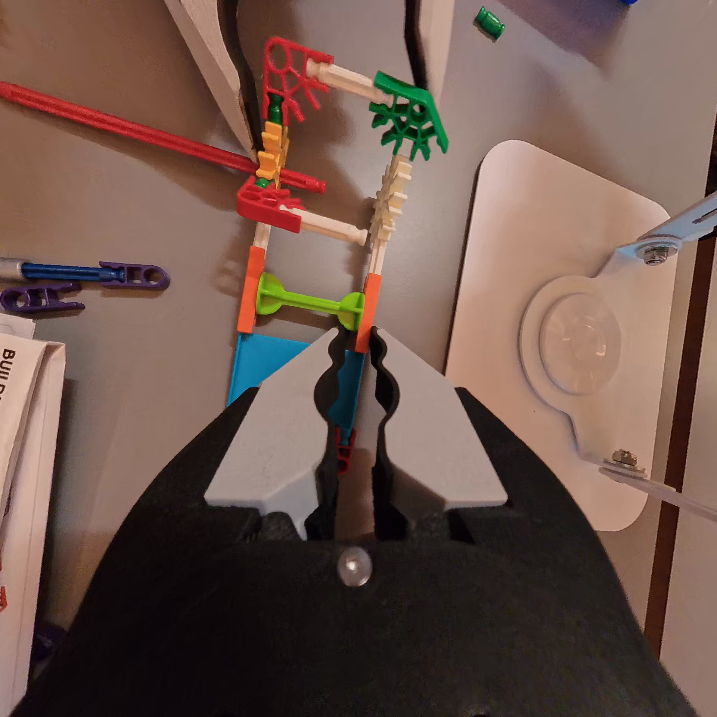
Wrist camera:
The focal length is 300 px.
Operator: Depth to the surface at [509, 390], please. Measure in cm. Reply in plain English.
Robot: Relative to the camera, the surface at [509, 390] sits at a depth of 17.9 centimetres.
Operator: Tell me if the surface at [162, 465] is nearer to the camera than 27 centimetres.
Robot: yes
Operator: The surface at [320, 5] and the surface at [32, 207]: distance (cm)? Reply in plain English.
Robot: As the crow flies, the surface at [320, 5] to the surface at [32, 207] is 16.8 centimetres.
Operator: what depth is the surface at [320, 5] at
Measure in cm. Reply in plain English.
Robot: The depth of the surface at [320, 5] is 15.4 centimetres.
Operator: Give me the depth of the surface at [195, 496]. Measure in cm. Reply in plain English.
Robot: Looking through the camera, the surface at [195, 496] is about 6.4 centimetres away.
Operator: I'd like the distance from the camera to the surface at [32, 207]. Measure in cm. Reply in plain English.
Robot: The distance between the lens and the surface at [32, 207] is 12.2 centimetres.
